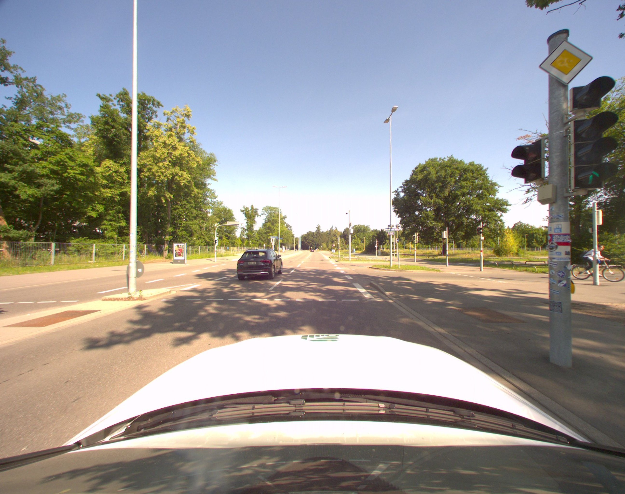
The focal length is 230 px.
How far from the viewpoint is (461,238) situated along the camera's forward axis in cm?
4847

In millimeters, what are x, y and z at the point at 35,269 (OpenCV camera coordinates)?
(-20651, 1701, 17142)

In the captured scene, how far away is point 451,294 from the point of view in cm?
734

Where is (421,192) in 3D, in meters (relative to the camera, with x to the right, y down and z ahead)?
(20.67, -10.24, 46.06)

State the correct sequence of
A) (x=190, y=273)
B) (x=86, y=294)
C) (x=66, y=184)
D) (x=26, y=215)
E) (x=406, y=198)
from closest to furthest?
(x=86, y=294), (x=190, y=273), (x=26, y=215), (x=66, y=184), (x=406, y=198)

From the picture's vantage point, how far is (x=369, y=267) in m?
18.9

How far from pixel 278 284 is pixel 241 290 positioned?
5.54ft

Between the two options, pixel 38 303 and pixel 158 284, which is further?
pixel 158 284

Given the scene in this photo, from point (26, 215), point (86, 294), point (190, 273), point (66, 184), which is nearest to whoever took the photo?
point (86, 294)

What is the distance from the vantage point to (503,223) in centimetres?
4182

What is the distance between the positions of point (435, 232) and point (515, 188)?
2103 cm

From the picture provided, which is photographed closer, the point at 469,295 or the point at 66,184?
the point at 469,295

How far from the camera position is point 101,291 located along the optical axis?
897 cm

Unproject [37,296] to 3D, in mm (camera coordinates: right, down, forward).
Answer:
(-9970, 1800, 8342)

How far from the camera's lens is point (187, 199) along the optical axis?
135 feet

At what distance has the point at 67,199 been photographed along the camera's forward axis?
75.2 feet

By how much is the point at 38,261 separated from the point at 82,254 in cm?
561

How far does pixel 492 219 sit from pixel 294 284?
42.0 metres

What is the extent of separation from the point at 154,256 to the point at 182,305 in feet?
111

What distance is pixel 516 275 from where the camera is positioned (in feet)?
45.3

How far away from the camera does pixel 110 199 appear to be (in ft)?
89.7

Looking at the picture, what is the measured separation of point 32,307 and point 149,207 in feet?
94.9

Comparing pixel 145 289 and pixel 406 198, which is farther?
pixel 406 198
